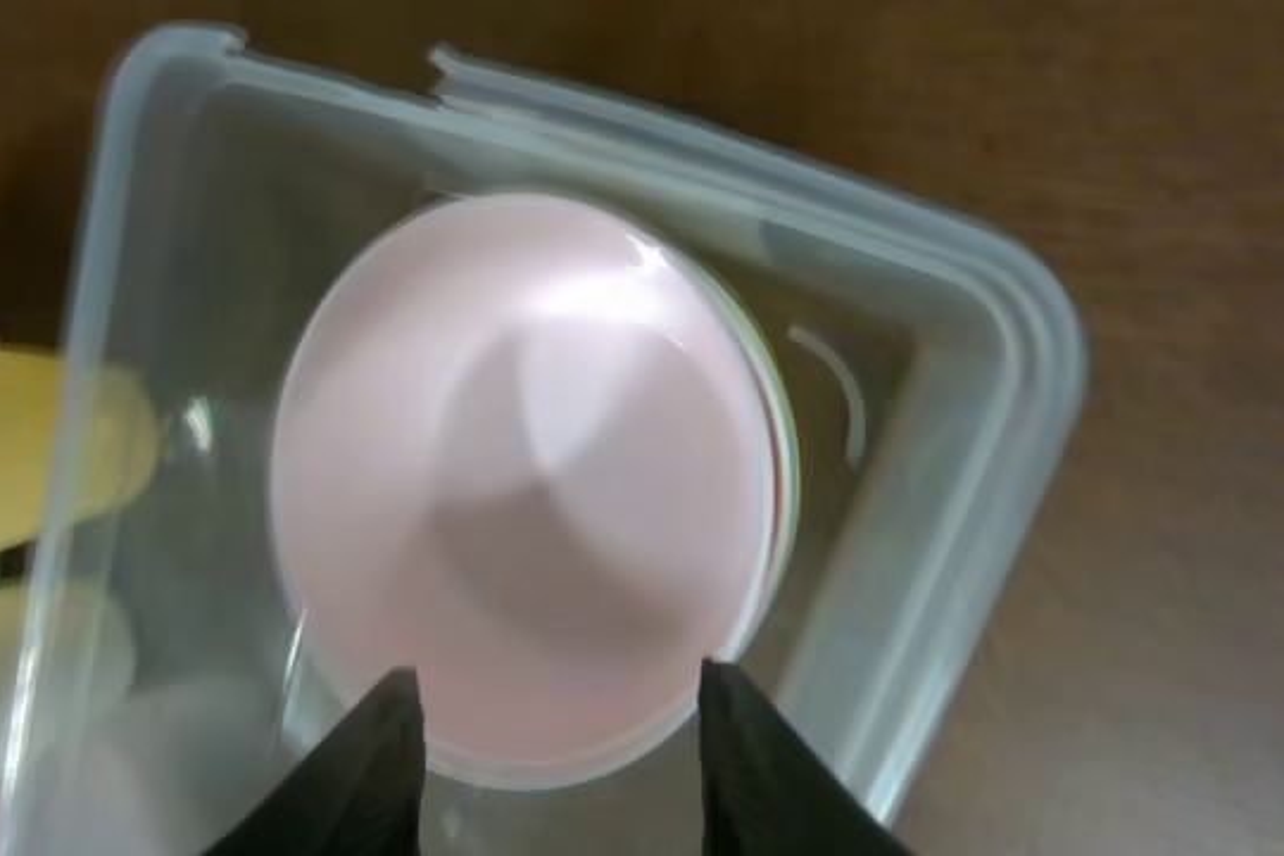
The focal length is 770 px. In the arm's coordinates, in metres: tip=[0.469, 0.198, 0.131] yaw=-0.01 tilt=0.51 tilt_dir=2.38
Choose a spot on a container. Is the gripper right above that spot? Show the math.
Container: at (212, 177)
Spot straight below the gripper: (724, 510)
Gap right in the picture ≈ -0.113 m
Gap up in the picture ≈ 0.087 m
Picture right, in the arm's axes = (cos(yaw), sin(yaw)) = (cos(-0.01), sin(-0.01)) = (1.000, -0.010)
Picture up, in the arm's axes = (-sin(yaw), cos(yaw)) = (0.010, 1.000)
Move = gap right × picture right + gap up × picture up = -0.113 × (1.000, -0.010) + 0.087 × (0.010, 1.000) = (-0.112, 0.088) m
Goal = tip + move = (0.469, 0.198) + (-0.112, 0.088) = (0.357, 0.286) m
Distance to move = √((-0.112)² + 0.088²) = 0.142 m
Lined up (within 0.02 m)? 0.142 ≥ 0.02, so no
